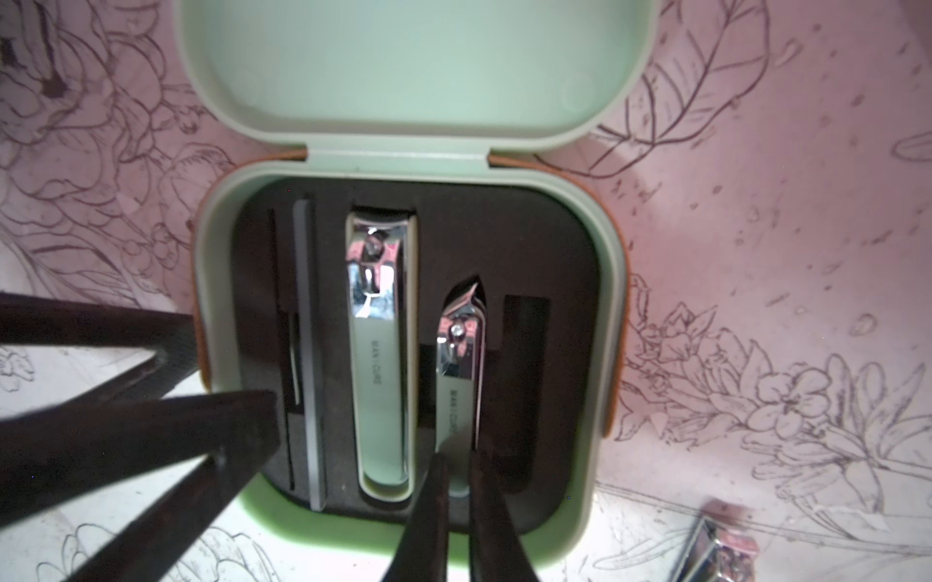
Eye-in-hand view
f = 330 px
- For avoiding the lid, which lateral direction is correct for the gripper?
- Right
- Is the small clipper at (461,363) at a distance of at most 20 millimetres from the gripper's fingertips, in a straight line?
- No
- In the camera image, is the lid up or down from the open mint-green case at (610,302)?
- Up
